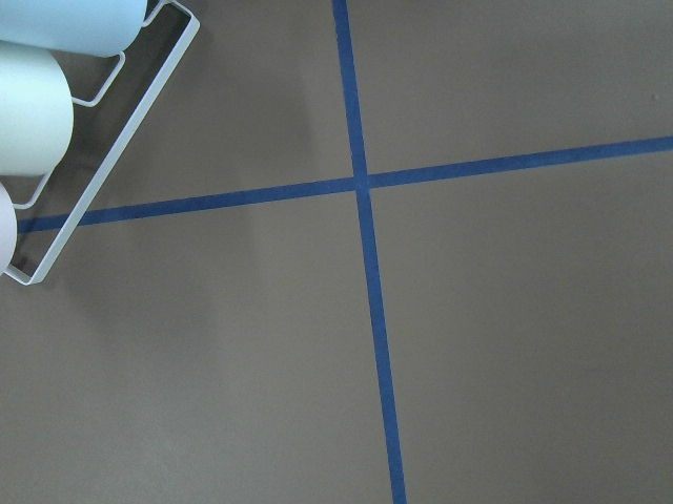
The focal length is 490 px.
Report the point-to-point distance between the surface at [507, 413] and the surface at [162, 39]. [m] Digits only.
0.362
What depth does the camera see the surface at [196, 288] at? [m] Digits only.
0.357
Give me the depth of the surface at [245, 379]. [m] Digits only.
0.363
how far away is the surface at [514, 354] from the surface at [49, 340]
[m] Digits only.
0.344
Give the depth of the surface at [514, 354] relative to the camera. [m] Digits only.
0.353
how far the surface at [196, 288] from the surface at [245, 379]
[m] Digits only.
0.077
